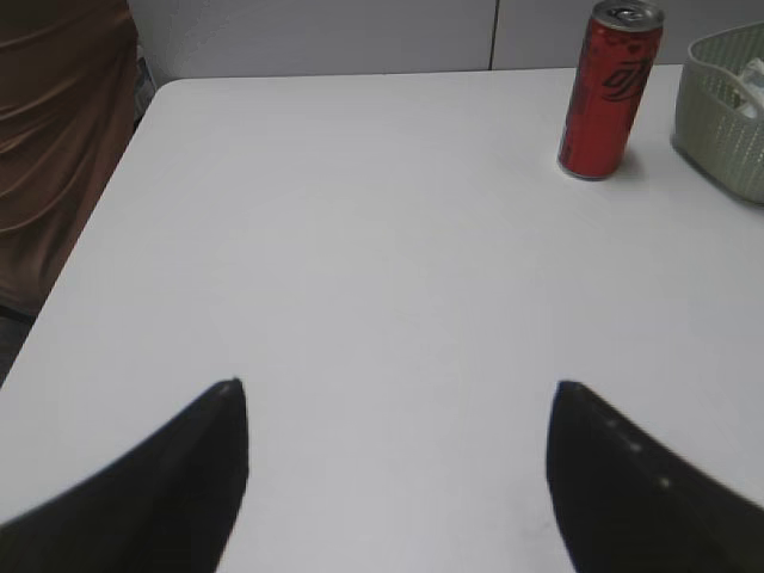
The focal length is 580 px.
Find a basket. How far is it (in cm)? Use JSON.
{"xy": [722, 140], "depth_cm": 49.1}
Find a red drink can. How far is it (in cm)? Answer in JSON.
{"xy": [624, 30], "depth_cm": 43.4}
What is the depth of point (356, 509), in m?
0.335
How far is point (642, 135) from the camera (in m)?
0.577
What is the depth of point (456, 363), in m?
0.400
